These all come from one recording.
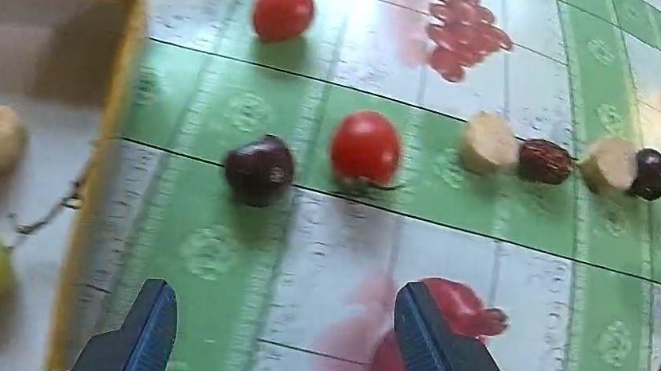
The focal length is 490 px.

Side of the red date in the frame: right.
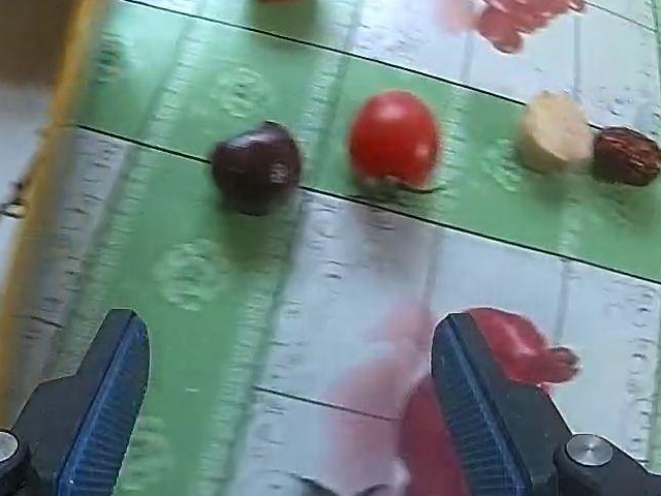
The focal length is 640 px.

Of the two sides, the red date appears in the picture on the right.
